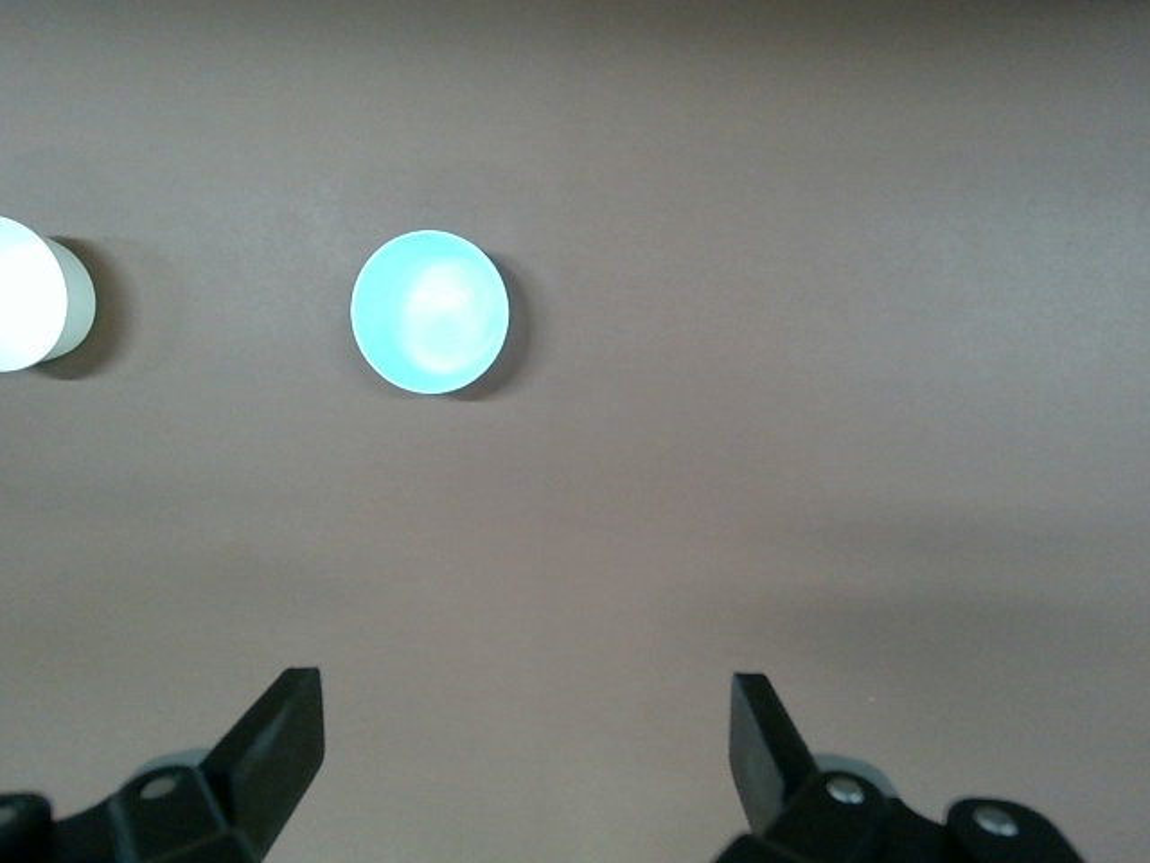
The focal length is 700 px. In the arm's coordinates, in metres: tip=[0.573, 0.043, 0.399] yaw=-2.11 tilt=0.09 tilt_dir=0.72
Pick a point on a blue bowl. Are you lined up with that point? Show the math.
Blue bowl: pixel (430, 308)
Spot straight below the gripper: (606, 464)
Gap right in the picture: about -0.140 m
Gap up in the picture: about 0.126 m
Picture right, in the arm's axes = (cos(yaw), sin(yaw)) = (cos(-2.11), sin(-2.11)) = (-0.513, -0.858)
Picture up, in the arm's axes = (-sin(yaw), cos(yaw)) = (0.858, -0.513)
Move = gap right * picture right + gap up * picture up = -0.140 * (-0.513, -0.858) + 0.126 * (0.858, -0.513) = (0.180, 0.055) m
Goal = tip + move = (0.573, 0.043) + (0.180, 0.055) = (0.753, 0.098) m
Distance to move = sqrt(0.180^2 + 0.055^2) = 0.188 m
Lined up (within 0.02 m)? 0.188 >= 0.02, so no
